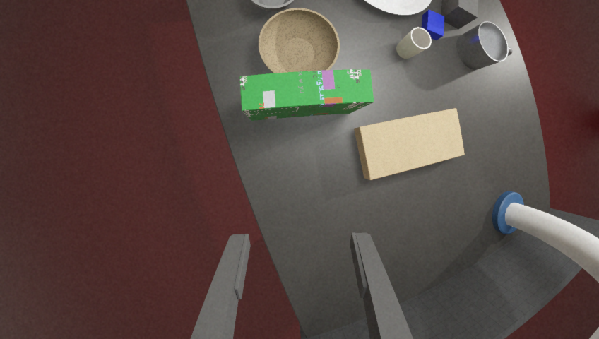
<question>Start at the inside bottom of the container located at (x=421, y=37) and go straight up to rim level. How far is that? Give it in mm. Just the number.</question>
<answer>60</answer>
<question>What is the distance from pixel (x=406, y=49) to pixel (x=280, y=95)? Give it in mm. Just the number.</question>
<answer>236</answer>
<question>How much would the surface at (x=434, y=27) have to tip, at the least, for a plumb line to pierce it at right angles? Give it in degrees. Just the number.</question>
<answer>1</answer>
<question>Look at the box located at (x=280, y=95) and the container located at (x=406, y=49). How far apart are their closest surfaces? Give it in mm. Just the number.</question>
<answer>112</answer>
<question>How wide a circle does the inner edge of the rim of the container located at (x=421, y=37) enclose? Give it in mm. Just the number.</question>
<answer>33</answer>
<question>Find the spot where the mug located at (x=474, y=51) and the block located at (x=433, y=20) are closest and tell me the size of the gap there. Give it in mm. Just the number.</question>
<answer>46</answer>
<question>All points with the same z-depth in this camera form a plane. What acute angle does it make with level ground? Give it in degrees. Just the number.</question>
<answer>6</answer>
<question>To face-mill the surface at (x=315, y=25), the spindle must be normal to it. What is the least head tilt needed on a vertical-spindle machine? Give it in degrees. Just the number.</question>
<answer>58</answer>
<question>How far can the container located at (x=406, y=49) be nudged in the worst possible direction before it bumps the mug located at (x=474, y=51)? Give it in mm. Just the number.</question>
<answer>100</answer>
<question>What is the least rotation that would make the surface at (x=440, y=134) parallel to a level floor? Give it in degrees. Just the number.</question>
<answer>0</answer>
